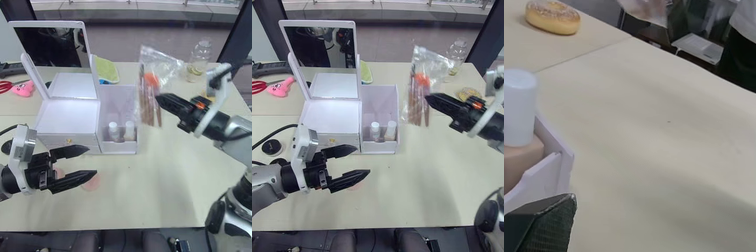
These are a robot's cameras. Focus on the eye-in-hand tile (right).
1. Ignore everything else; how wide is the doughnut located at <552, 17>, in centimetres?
8.9 centimetres
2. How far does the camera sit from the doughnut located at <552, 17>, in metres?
0.564 metres
